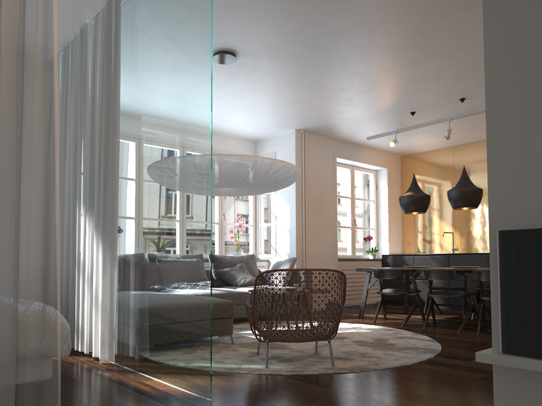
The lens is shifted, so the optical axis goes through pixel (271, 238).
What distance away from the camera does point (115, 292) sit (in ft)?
11.0

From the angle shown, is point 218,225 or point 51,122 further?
point 218,225

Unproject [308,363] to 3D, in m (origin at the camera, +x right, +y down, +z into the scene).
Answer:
(0.28, 0.93, 3.45)

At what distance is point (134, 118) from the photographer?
3415mm

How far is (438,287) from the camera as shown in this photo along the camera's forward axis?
6444 millimetres

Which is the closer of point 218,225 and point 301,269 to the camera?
point 301,269

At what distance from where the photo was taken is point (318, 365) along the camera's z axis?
11.2ft

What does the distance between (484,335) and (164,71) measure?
3945 mm

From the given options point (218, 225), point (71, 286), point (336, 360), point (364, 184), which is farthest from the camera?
point (364, 184)

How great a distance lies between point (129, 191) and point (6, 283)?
5.31 feet

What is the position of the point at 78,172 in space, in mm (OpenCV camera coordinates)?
(-1604, -551, 3901)

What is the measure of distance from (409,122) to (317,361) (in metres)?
4.54

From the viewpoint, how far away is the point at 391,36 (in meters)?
4.22

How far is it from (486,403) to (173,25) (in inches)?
115

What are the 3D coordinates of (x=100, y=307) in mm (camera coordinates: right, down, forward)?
(-1268, 515, 3478)

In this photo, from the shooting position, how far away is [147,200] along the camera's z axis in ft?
10.6

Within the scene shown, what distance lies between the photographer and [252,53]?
14.9 feet

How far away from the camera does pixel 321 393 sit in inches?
107

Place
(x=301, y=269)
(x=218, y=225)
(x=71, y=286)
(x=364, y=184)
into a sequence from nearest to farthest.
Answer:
(x=301, y=269) < (x=71, y=286) < (x=218, y=225) < (x=364, y=184)

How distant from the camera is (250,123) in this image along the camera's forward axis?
6.86 metres

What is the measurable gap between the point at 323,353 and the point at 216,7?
2.92 meters

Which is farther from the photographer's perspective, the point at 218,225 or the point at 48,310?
the point at 218,225

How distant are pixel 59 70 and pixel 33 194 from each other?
3.04 m
